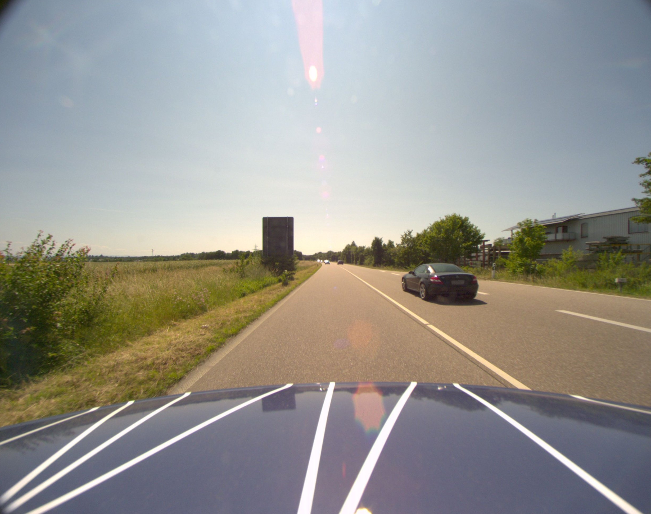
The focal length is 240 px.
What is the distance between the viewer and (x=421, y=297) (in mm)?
9787

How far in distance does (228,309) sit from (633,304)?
1330 cm

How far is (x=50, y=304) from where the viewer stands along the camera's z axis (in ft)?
13.1

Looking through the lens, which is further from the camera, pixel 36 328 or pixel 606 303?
pixel 606 303

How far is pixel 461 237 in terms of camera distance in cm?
2684

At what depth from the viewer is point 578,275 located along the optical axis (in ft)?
58.3

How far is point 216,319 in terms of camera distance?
753 cm

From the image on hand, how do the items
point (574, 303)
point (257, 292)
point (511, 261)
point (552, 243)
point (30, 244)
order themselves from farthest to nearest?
point (552, 243) > point (511, 261) > point (257, 292) > point (574, 303) > point (30, 244)

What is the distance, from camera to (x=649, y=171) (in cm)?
1061

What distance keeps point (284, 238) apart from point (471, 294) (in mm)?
17480

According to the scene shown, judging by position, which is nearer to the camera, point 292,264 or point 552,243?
point 292,264

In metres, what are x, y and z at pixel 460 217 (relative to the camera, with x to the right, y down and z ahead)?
(17.51, -5.07, 30.86)

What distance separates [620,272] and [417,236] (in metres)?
22.8

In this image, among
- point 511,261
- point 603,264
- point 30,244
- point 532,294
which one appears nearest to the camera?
point 30,244

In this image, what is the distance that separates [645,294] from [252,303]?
21205 millimetres

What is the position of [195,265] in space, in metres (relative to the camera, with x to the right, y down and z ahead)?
(-10.37, 0.65, 19.64)

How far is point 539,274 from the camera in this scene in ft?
60.1

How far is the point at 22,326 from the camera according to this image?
151 inches

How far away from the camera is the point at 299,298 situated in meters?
10.8

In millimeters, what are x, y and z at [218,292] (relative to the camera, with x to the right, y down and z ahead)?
(-4496, 1491, 10277)

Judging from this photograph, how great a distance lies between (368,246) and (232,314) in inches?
2375

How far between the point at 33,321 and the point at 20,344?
38 centimetres

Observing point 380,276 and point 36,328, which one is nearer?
point 36,328
